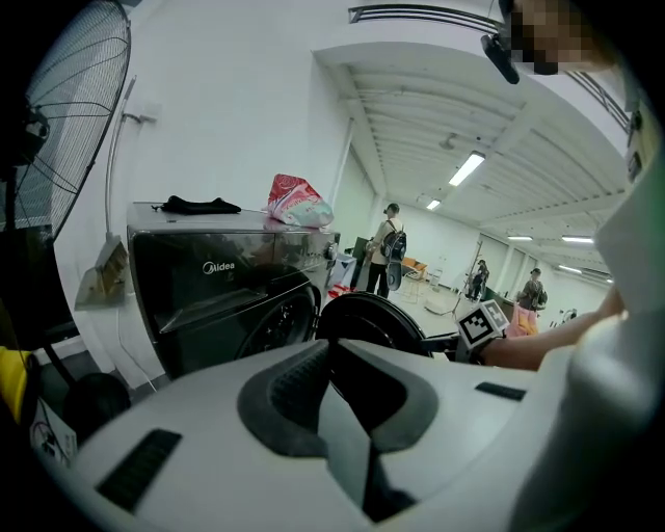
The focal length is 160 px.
What distance separates the machine at (224, 295) from the camera, in metres? No need to be exact. Digits only.
Answer:
0.2
What distance separates the spot at (209, 190) from the camera, in metres? No need to be exact. Digits only.
Answer:
0.7
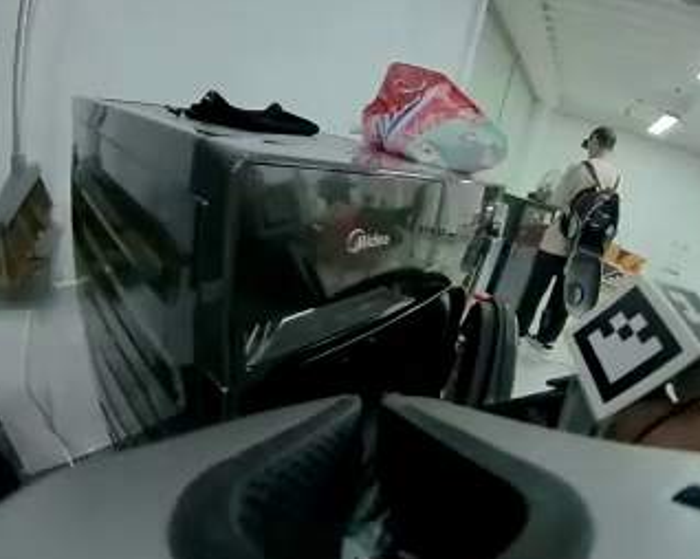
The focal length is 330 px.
What distance separates the spot at (168, 146) from the camera, in metres? No need to be exact. Digits only.
Answer:
0.2
What distance separates the spot at (615, 80) from the camera, in metres? No need to be exact. Digits only.
Answer:
2.8
